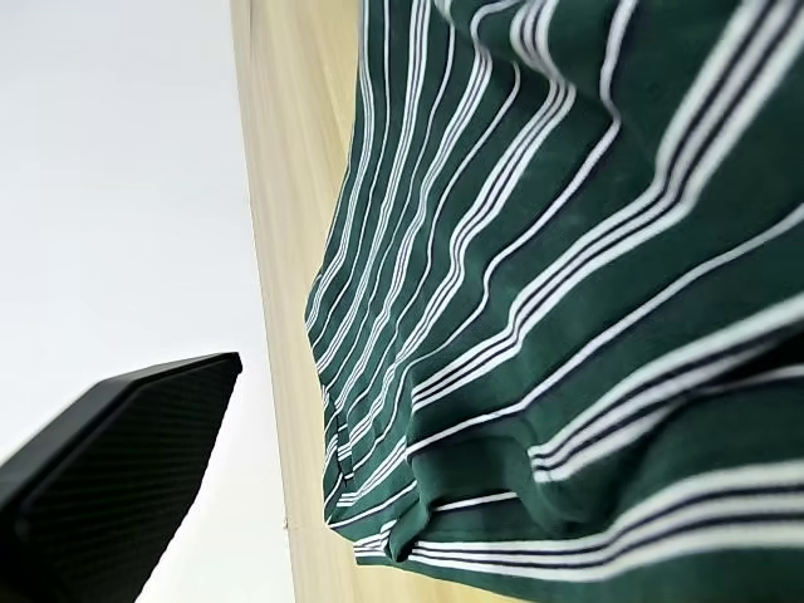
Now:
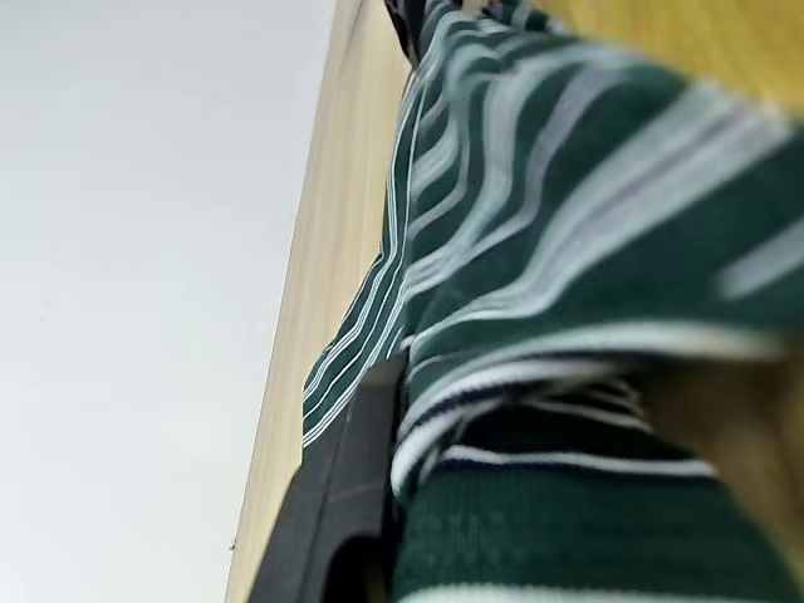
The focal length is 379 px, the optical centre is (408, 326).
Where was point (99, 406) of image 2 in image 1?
hidden
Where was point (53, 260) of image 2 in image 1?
[37, 328]
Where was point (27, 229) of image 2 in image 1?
[1, 306]
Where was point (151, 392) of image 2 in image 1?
hidden
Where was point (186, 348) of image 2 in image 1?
hidden
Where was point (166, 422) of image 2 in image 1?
hidden
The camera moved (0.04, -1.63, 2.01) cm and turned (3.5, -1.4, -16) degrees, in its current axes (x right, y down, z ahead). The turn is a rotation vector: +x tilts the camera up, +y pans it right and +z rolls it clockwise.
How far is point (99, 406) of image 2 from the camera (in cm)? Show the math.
Match in image 1: hidden, so can't triangulate
Depth by eye ≈ 55.6 cm
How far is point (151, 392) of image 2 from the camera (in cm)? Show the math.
Match in image 1: hidden, so can't triangulate
Depth by eye ≈ 58.5 cm
